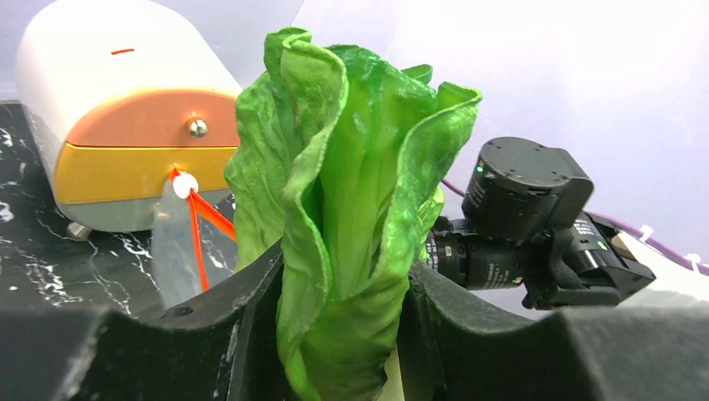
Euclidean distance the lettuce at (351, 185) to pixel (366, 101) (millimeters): 22
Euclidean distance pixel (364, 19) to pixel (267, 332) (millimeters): 756
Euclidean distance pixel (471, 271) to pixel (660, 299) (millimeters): 151
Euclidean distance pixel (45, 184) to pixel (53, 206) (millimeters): 39
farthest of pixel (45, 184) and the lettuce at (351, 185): pixel (45, 184)
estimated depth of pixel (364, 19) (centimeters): 73.2
